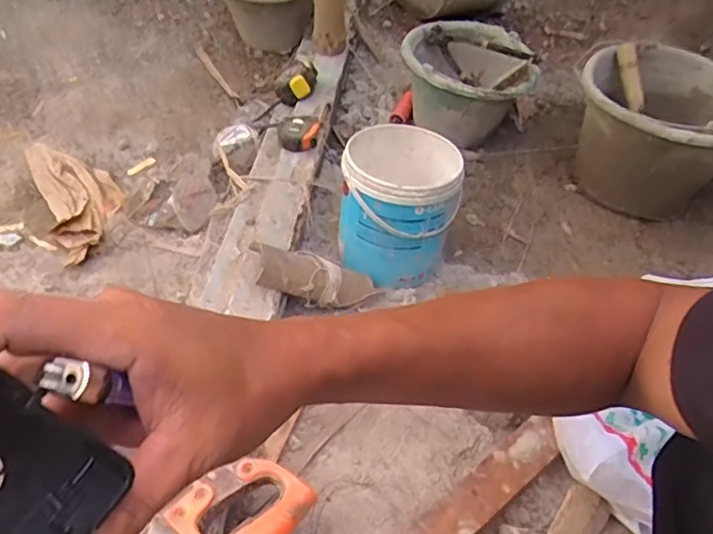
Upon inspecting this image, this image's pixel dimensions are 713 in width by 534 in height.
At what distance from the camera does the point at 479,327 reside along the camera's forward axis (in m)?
0.33

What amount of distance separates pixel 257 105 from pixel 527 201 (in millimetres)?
539

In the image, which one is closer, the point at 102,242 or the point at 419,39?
the point at 102,242

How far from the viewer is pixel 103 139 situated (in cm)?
113.9

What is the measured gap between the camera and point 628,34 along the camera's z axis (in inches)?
57.58

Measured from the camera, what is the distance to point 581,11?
1.69 m

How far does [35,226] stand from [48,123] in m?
0.30

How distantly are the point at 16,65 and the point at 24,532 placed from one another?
140.6 cm

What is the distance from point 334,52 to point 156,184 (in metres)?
0.48

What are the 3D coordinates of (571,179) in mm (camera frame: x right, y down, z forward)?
(389, -159, 1094)

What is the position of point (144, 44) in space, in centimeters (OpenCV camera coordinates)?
(-49.1, -51.5, 140.0)

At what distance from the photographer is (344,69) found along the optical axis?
126.6cm

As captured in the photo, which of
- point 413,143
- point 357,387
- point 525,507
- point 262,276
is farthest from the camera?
point 413,143

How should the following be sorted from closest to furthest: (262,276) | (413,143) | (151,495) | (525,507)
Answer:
(151,495), (525,507), (262,276), (413,143)

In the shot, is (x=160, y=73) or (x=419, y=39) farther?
(x=160, y=73)

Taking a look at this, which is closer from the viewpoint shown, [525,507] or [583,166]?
[525,507]

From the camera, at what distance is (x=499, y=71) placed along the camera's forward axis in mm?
1156

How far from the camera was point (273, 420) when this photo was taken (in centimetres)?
26.2

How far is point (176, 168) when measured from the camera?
1.07 meters

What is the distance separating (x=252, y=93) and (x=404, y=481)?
0.85 meters

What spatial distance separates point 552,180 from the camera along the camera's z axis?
1.07m

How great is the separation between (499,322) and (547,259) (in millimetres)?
652

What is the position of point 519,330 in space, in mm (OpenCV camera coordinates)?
(90, 35, 334)
